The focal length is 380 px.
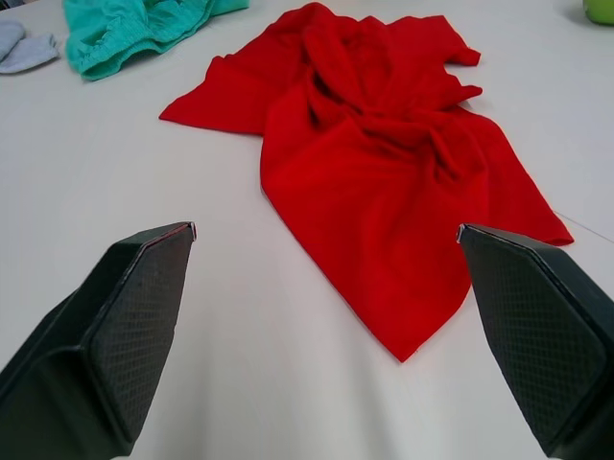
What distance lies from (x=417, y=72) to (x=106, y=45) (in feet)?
1.093

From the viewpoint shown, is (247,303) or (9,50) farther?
(9,50)

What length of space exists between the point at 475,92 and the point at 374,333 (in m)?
0.239

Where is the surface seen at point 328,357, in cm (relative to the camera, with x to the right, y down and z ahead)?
(1.1, 6.6, 18.8)

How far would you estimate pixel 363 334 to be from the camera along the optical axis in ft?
0.638

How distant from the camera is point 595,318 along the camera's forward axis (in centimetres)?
5.7

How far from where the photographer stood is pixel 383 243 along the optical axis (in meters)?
0.230

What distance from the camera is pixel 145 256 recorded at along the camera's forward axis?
7.2 cm

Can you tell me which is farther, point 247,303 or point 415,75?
point 415,75

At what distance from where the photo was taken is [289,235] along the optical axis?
0.802 feet

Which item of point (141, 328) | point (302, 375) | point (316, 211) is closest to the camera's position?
point (141, 328)

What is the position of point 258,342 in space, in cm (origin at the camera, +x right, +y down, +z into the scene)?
(-2.6, 6.0, 19.6)

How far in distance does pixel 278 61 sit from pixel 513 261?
0.381m

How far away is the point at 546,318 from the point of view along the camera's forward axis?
0.066 metres

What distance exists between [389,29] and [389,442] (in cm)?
42.3

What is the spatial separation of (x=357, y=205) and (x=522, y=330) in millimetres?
186

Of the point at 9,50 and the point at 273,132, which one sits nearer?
the point at 273,132

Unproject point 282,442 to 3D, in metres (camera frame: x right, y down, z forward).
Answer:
(-0.011, 0.095, 0.163)

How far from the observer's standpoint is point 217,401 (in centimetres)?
17.6

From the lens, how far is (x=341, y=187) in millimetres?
269

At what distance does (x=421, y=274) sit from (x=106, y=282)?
0.180 m

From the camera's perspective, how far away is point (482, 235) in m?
0.090

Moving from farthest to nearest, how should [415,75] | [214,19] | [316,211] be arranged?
[214,19]
[415,75]
[316,211]
